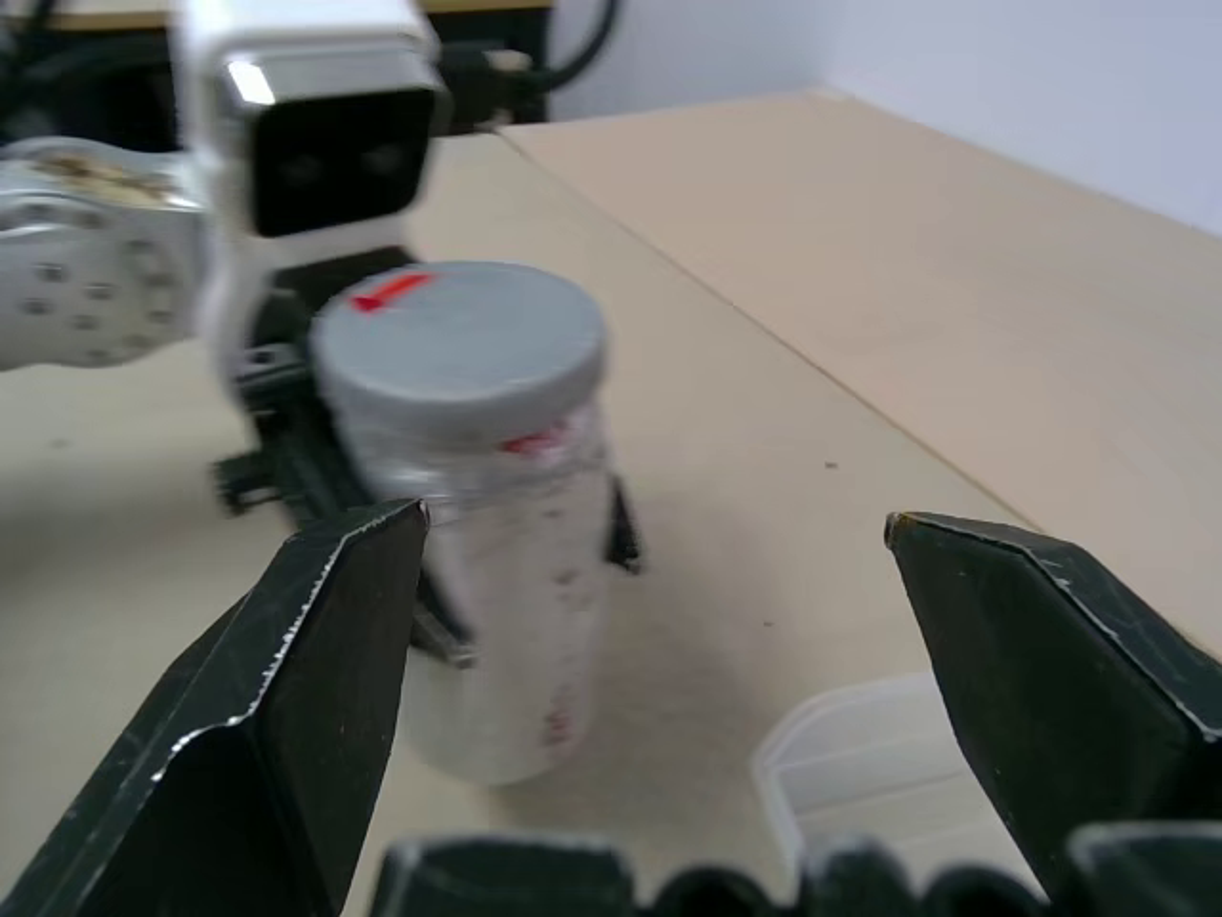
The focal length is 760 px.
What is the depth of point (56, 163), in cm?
19.4
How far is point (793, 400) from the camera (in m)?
0.360
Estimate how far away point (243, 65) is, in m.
0.135
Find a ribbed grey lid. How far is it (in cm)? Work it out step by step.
Pixel: (451, 352)
Edge pixels: (314, 353), (604, 353)
Size in the image = 604 − 314 = 290 px
True size ≈ 4.9 cm
Distance from the camera = focal length × true size ÷ size in the image = 760 × 4.9 ÷ 290 = 12.8 cm
